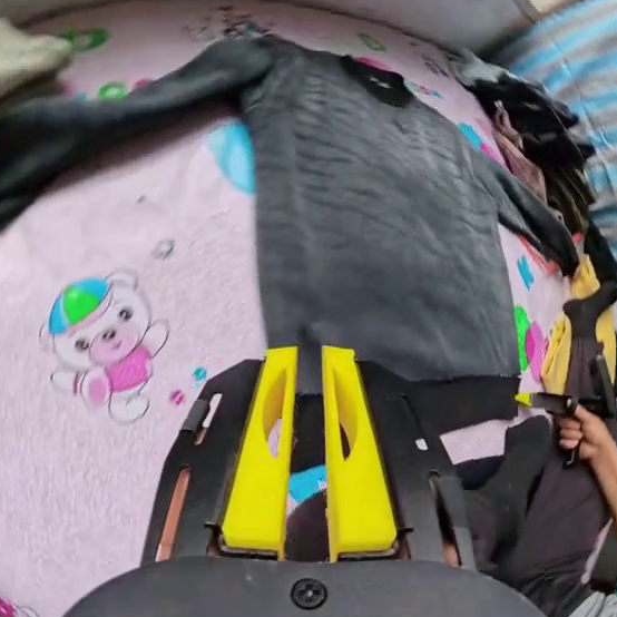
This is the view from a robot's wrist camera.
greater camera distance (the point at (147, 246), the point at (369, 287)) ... The point at (369, 287)
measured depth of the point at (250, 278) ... 35.5cm
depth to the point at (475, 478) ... 42.3cm
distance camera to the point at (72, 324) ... 25.8cm
